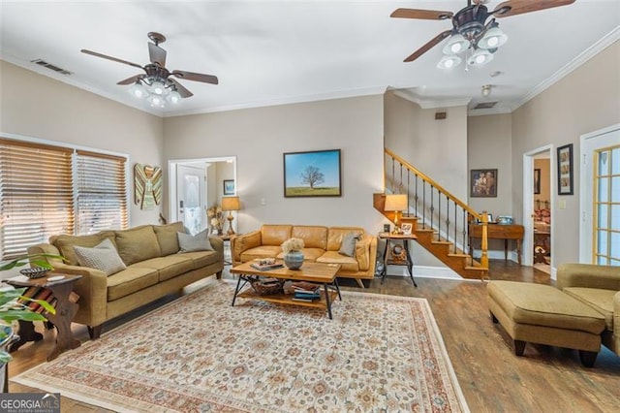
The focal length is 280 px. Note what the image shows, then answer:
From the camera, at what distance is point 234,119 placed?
5391 millimetres

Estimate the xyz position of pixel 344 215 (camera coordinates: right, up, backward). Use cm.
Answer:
(60, -16, -484)

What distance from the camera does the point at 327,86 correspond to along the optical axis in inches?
179

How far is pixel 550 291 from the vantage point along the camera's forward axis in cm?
246

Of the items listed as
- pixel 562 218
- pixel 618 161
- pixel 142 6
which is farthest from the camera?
pixel 562 218

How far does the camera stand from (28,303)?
2.37 m

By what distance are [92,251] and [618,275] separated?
4997 millimetres

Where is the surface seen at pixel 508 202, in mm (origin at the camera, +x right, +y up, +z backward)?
(4056, 89, -5719)

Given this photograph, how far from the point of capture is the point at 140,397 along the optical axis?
5.97 feet

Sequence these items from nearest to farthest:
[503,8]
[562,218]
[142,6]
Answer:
1. [503,8]
2. [142,6]
3. [562,218]

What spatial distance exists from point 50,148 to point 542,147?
7.41 m

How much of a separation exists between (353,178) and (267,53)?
2.32 meters

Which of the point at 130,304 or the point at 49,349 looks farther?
the point at 130,304

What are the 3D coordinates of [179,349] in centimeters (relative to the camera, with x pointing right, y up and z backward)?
(-111, -122, -238)

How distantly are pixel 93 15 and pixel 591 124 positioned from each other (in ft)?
18.8

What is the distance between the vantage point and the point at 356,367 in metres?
2.11

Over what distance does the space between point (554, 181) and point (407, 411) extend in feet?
14.5

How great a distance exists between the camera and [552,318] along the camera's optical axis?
212 cm

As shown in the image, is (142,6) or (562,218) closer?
(142,6)

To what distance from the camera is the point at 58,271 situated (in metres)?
2.57

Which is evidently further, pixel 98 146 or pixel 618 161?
pixel 98 146

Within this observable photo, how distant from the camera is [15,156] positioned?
349 centimetres

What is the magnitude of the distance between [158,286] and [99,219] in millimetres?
2219
